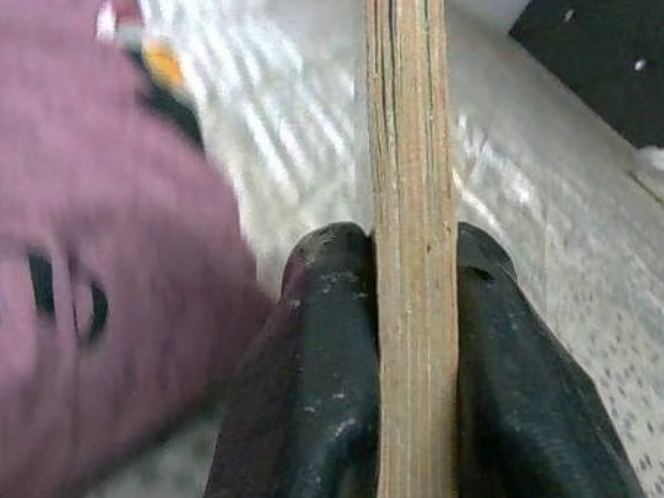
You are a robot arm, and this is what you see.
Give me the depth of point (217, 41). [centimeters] Approximately 44.3 cm
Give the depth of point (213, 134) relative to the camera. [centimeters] Approximately 34.3 cm
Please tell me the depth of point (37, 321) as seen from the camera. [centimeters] Approximately 14.2 cm
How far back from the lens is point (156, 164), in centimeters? Approximately 24.1 cm
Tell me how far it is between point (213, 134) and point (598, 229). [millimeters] Approximately 440 mm
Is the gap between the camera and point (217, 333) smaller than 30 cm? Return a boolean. True
